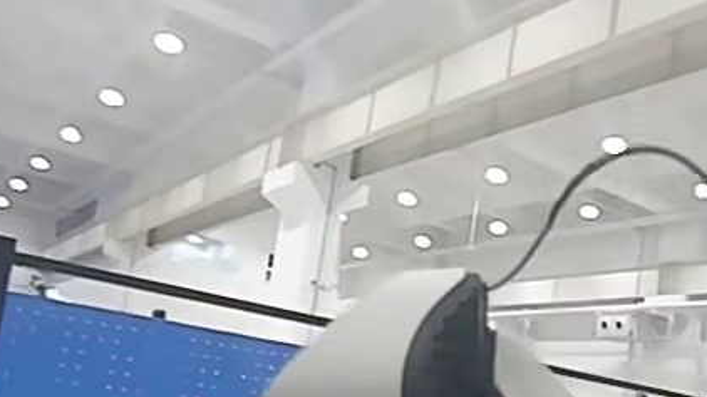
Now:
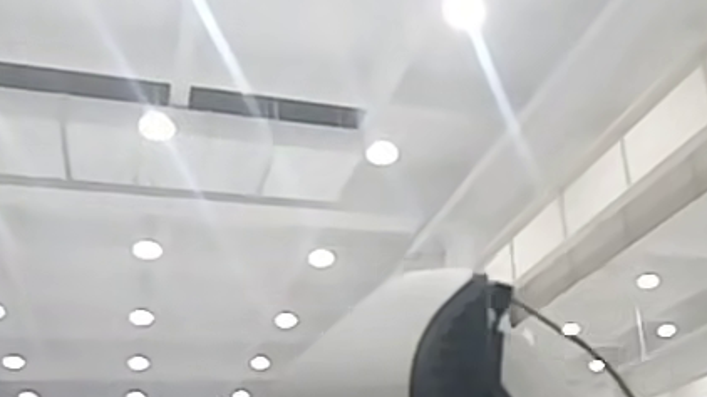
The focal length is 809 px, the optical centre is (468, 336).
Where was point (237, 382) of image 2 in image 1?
[38, 148]
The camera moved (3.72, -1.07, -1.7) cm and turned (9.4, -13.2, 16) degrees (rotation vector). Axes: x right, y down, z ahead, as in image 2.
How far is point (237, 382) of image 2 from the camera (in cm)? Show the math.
Match in image 1: (38, 148)
Lens distortion: too large to triangulate
Depth ~ 716.3 cm
